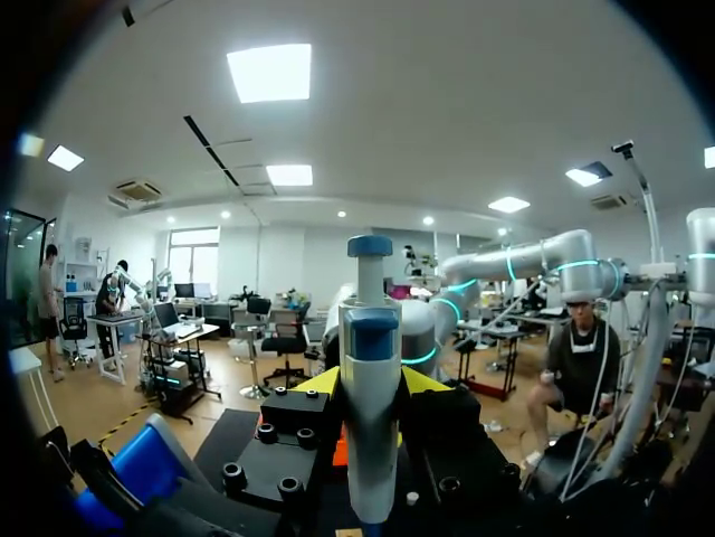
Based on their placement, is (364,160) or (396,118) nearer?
(396,118)

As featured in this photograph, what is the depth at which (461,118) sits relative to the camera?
5.519 ft

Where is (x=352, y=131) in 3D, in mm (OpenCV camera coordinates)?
(-160, -1473, 2028)

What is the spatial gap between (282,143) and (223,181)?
1357mm

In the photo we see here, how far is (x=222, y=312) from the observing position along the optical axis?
4.497 meters

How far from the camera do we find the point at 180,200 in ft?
10.162

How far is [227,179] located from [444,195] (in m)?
3.426

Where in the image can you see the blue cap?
(370, 246)

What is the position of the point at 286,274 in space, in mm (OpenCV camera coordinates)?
(-1786, -111, 4969)

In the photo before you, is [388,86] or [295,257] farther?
[295,257]

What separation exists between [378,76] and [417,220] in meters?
3.824

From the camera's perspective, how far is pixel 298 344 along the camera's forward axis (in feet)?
8.104

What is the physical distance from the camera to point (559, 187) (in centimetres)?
259.7

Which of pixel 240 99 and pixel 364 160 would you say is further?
pixel 364 160

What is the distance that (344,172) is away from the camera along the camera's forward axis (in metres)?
2.966

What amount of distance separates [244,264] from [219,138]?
11.401 feet

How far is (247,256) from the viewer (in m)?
4.825

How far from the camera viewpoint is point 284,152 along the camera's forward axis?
2317mm
